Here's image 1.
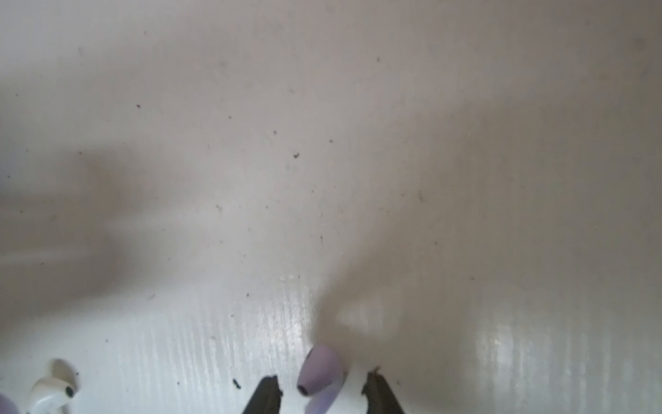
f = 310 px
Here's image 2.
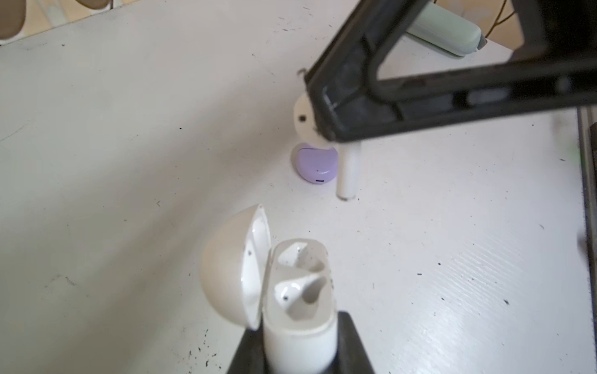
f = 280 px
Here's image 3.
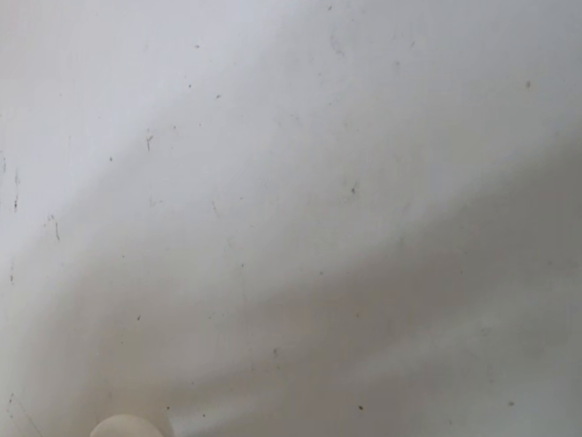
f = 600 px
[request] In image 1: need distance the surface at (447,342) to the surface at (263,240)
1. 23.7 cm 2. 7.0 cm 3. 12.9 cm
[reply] 2
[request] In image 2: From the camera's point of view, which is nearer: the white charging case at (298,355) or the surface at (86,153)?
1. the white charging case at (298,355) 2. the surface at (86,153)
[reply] 1
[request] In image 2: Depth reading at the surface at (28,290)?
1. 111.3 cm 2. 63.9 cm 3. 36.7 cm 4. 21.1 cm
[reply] 4
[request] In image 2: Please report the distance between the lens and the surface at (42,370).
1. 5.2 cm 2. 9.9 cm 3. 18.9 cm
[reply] 3
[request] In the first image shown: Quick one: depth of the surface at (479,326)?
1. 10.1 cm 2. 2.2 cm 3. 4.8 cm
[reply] 1
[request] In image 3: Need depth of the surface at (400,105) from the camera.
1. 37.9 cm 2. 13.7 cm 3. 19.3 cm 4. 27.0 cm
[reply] 3
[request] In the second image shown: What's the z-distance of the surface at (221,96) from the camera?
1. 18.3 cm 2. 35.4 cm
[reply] 2
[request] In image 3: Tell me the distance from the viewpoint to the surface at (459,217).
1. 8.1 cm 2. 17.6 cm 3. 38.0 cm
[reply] 2
